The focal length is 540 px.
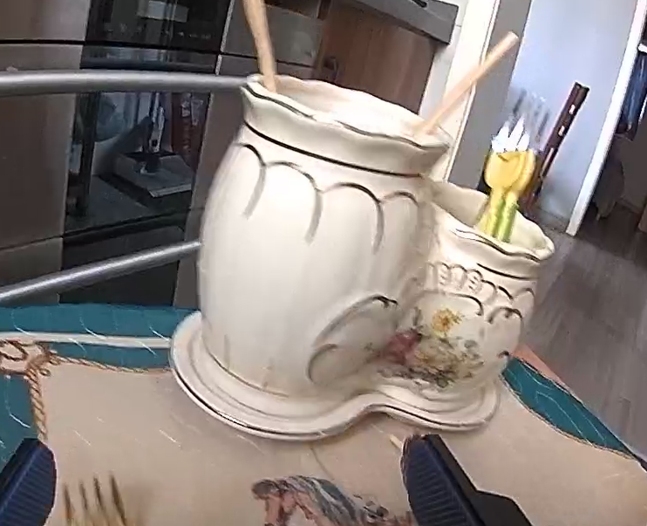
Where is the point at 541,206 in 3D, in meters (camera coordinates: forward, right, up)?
(3.584, 1.553, 0.416)

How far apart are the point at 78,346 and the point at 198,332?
0.209 feet

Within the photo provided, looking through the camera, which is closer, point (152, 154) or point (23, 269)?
point (23, 269)

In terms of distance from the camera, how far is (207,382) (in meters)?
0.235

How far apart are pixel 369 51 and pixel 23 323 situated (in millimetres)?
787

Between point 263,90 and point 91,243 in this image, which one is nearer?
point 263,90

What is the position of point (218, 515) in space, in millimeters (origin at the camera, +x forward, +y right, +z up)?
(197, -40, -102)

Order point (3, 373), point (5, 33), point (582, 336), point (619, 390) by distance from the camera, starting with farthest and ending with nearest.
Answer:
point (582, 336) > point (619, 390) > point (5, 33) > point (3, 373)

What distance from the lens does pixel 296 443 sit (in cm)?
24.9

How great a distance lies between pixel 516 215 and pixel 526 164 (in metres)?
0.029

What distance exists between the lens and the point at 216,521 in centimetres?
19.4

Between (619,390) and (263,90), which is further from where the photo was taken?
(619,390)

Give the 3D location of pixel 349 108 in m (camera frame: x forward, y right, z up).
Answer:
(0.241, 0.013, 0.071)

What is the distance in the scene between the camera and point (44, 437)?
19.6 centimetres

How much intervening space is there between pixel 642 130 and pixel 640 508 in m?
4.945

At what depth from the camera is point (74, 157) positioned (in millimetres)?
506

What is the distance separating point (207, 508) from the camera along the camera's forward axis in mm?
198

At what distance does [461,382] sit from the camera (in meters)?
0.256

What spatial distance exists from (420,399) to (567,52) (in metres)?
3.663

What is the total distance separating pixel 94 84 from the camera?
440 millimetres

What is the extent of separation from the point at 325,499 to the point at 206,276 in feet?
0.364

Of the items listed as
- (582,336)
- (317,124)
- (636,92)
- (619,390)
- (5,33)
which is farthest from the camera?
(636,92)

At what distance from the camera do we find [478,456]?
278 mm
